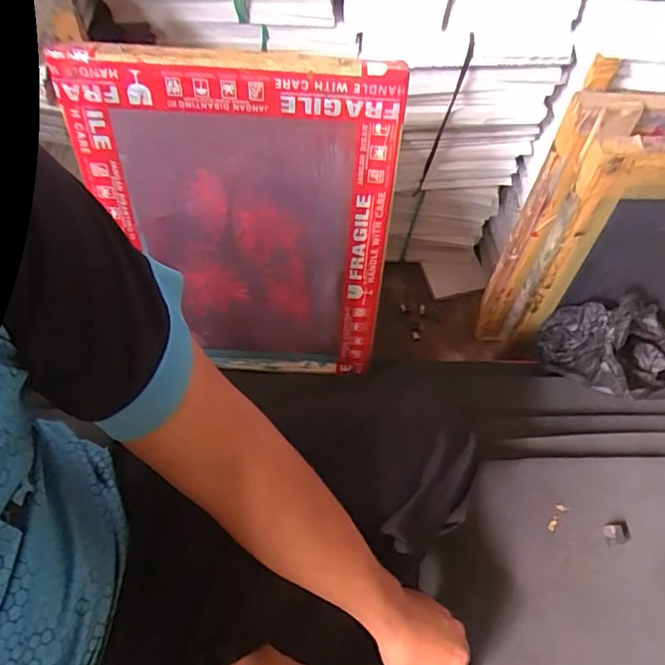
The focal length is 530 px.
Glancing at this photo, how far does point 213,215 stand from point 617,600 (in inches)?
26.87

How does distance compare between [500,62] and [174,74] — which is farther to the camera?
[500,62]

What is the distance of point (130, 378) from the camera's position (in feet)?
1.17

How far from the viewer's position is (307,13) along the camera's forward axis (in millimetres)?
655

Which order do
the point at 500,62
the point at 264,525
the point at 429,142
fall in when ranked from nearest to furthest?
the point at 264,525 → the point at 500,62 → the point at 429,142

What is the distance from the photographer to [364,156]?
60.0 centimetres

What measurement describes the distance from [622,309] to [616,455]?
206mm

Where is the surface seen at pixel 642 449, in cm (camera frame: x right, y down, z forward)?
(42.5, 16.1, 72.6)

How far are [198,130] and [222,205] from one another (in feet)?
0.30

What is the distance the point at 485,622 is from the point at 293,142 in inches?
23.66

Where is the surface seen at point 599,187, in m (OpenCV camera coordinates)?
(0.312, -0.170, 0.619)

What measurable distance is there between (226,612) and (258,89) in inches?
21.92

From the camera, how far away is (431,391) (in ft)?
2.62

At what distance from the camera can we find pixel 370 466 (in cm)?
54.2

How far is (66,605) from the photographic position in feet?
1.25

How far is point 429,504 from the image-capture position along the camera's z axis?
544 mm

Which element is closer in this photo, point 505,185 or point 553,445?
point 553,445

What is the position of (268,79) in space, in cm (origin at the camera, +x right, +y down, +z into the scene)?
(-6.6, -25.8, 54.1)

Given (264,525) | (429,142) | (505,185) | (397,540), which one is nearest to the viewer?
(264,525)

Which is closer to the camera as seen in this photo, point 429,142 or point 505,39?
point 505,39

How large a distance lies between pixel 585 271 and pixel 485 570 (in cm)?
43.4

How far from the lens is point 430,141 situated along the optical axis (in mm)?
778

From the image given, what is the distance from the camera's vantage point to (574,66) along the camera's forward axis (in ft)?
2.27
